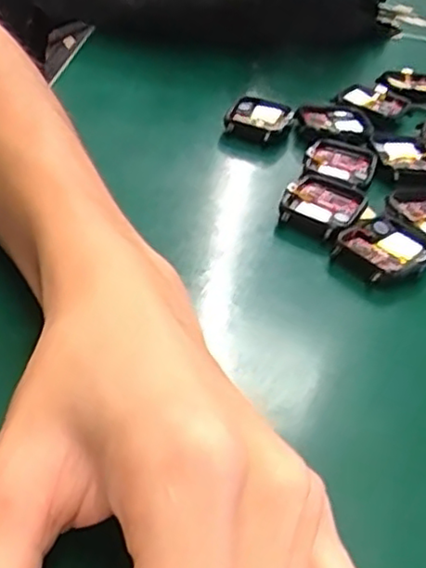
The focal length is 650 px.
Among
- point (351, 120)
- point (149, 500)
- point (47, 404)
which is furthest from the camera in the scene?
point (351, 120)

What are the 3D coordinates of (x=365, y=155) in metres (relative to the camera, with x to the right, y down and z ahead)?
(0.085, -0.071, 0.405)

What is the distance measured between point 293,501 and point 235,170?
29.3 centimetres

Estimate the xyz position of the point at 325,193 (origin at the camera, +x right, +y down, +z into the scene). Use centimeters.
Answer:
(5.7, -4.5, 36.1)

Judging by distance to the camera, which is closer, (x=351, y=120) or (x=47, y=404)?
(x=47, y=404)

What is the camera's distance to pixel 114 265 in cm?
21.0

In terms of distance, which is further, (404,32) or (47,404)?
(404,32)

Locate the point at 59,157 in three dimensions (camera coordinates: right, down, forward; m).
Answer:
(-0.061, -0.049, 0.257)

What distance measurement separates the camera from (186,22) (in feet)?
1.592

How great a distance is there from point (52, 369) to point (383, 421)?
151 mm

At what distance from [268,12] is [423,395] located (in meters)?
0.311

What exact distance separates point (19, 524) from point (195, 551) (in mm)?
49

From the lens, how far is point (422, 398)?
0.272m

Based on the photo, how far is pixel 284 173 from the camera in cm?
40.6

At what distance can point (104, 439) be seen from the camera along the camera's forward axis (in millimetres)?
146

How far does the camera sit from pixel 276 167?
0.408 meters

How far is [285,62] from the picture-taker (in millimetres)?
498

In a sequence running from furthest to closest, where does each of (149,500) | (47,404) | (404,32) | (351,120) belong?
(404,32) → (351,120) → (47,404) → (149,500)

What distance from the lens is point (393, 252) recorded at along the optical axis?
0.328 metres

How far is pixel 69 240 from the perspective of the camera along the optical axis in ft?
0.711

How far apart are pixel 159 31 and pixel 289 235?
0.754 ft
